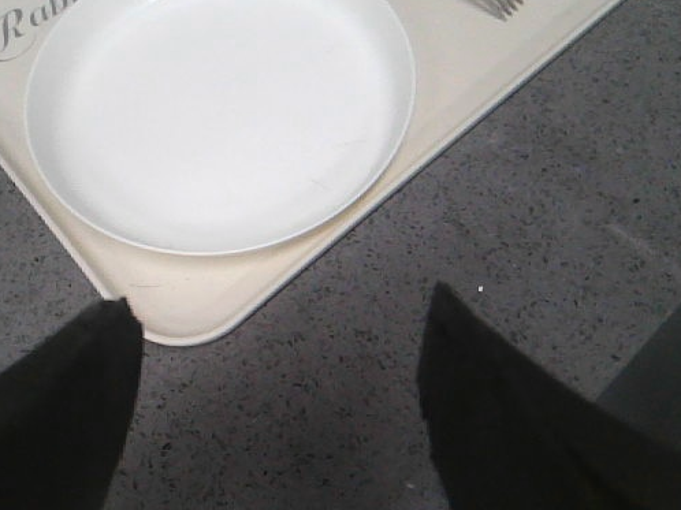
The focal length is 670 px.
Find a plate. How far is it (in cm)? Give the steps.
Location: (219, 96)
Edge pixels: (26, 97), (413, 97)
Size in the image = 413 − 26 = 387 px
Physical size ≈ 18.4 cm
Distance from the camera = focal length × physical size ÷ size in the image = 670 × 18.4 ÷ 387 = 31.9 cm
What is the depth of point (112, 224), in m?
0.30
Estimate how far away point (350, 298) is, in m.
0.28
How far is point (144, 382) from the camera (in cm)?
27.0
